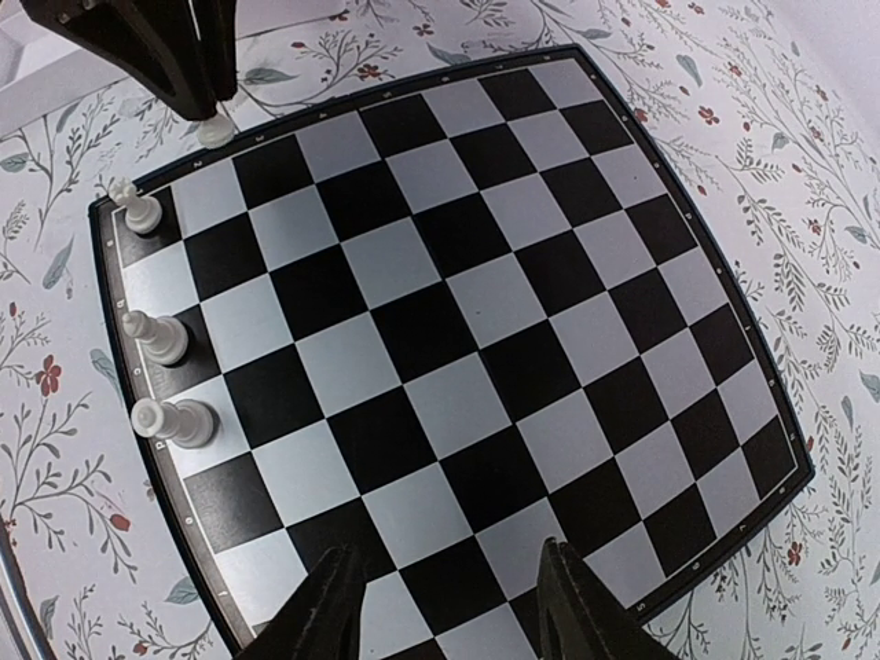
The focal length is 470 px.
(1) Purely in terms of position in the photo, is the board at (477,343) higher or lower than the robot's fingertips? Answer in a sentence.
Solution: The board at (477,343) is higher in the photo.
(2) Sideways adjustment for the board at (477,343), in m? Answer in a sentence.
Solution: The lateral move that lines the hand up with the board at (477,343) is 0.013 m right.
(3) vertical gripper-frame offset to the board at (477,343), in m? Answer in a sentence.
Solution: From the hand camera's perspective, the board at (477,343) is offset from the gripper centerline by 0.004 m up.
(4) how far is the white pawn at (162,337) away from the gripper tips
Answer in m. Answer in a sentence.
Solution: The distance from the fingertips to the white pawn at (162,337) is 0.131 m.
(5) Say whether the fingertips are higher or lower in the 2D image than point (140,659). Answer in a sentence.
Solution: In the 2D image, the fingertips appear higher than point (140,659).
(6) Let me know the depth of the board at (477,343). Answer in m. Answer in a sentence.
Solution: Measured from the camera, the board at (477,343) is 0.182 m away.
